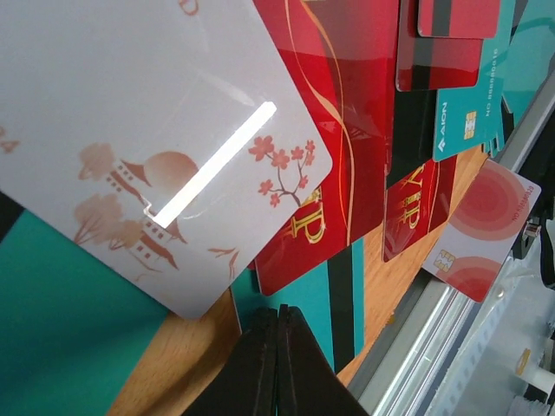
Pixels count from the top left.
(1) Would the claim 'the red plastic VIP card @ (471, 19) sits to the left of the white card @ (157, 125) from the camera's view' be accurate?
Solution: No.
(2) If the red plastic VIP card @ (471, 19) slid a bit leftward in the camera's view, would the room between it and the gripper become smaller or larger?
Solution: Smaller.
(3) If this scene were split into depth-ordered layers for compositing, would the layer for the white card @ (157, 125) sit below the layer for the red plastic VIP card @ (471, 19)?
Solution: No.
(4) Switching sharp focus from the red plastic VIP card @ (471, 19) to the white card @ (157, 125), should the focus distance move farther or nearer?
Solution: Nearer.
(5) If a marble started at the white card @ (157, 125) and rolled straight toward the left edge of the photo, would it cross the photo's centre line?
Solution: No.
